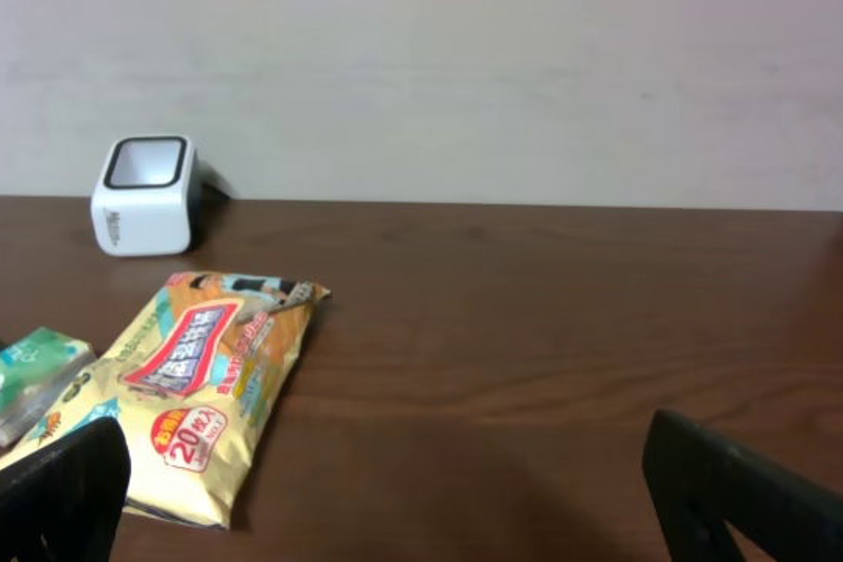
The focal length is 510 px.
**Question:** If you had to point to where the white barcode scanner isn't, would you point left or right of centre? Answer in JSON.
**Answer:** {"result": "right"}

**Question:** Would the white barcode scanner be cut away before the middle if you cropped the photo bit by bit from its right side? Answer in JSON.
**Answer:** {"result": "no"}

